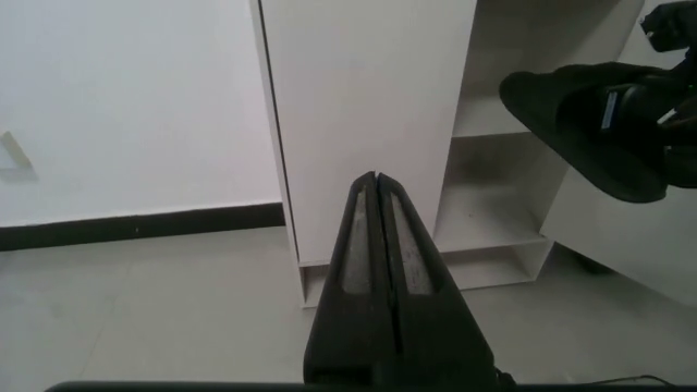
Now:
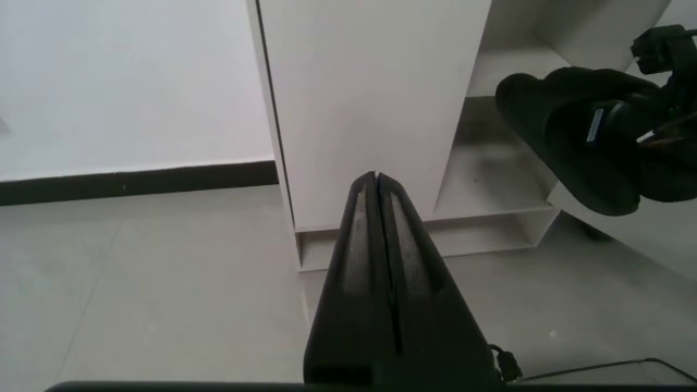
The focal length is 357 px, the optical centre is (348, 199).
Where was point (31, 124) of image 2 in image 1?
[57, 171]
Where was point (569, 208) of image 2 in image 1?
[562, 238]
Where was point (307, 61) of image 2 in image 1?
[310, 107]
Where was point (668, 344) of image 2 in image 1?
[677, 377]
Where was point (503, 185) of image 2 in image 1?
[497, 220]
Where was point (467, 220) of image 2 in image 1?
[466, 256]
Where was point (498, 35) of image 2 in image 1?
[482, 84]
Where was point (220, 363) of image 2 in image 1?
out of view
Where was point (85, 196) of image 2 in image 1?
[100, 239]
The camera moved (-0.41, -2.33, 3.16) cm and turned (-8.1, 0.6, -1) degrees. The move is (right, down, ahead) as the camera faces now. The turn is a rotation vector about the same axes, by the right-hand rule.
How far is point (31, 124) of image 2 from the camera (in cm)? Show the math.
Match in image 1: (57, 171)
Lens distortion: small
Corrected for the turn = (57, 171) rotated by (8.1, -0.6, 1) degrees = (45, 113)
Shift in x = 45 - 31 = 14 px
Pixels from centre = 45 - 348 = -303 px
Depth = (focal length * move right - pixels from centre * move ahead) / shift = (357 * (-0.41) - (-303) * 3.16) / 14 = (-146.37 - (-957.48)) / 14 = 811.11 / 14 = 57.9 cm
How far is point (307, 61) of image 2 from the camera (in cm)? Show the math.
Match in image 1: (310, 107)
Lens distortion: small
Corrected for the turn = (310, 107) rotated by (8.1, -0.6, 1) degrees = (306, 50)
Shift in y = 50 - 61 = -11 px
Pixels from centre = 50 - 199 = -149 px
Depth = (focal length * move down - pixels from centre * move ahead) / shift = (357 * (-2.33) - (-149) * 3.16) / (-11) = (-831.81 - (-470.84)) / (-11) = -360.97 / (-11) = 32.8 cm
